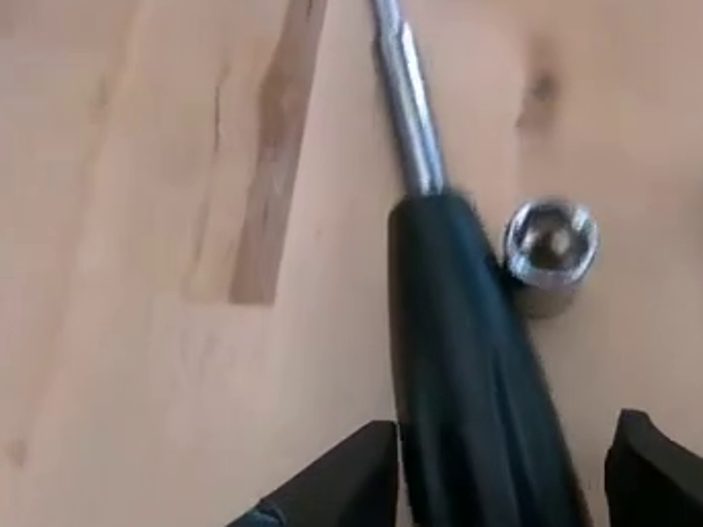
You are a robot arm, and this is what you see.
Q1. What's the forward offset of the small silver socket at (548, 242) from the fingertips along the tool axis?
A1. 0.019 m.

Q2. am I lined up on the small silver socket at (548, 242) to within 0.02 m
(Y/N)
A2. N.

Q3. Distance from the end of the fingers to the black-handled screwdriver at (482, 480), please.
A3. 0.012 m.

